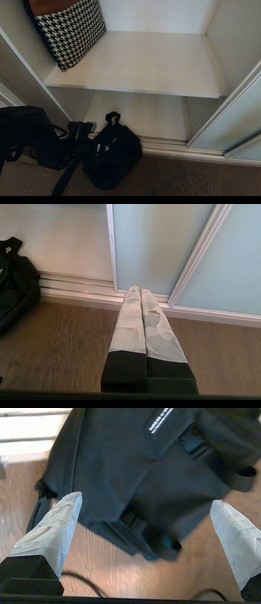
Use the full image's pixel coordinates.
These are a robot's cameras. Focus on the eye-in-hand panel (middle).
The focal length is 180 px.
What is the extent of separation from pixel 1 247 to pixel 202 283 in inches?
32.94

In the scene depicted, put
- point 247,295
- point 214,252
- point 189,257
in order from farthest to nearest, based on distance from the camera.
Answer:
point 247,295
point 189,257
point 214,252

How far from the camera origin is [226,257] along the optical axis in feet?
1.43

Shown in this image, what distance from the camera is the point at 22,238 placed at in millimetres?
817

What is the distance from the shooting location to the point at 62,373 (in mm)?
645

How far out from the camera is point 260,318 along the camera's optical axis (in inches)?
27.68

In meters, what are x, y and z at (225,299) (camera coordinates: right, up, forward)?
(0.328, 0.008, 0.611)

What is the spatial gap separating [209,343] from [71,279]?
64.0cm

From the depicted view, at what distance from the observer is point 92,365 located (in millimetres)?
665

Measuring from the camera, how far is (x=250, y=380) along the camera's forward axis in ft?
2.25

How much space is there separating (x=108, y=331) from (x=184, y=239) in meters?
0.46

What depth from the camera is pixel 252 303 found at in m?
0.62

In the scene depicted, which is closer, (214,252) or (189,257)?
(214,252)

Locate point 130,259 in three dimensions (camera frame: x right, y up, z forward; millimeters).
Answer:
(1, 130, 536)

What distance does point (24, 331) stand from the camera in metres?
0.70

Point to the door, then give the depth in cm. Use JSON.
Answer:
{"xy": [154, 244], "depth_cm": 47.2}

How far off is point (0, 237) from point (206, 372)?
110.2cm

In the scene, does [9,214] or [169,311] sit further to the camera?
[9,214]
